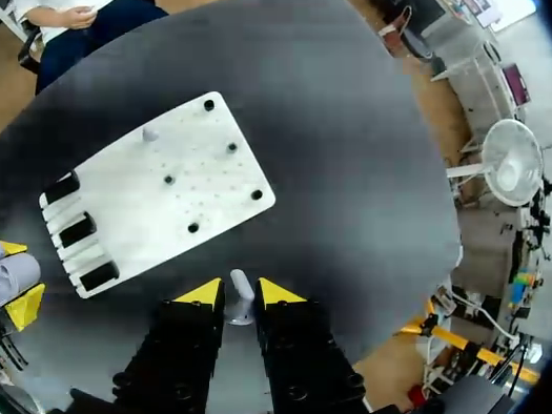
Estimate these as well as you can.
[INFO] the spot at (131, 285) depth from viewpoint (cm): 22.1
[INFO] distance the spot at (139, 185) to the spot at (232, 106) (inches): 5.9
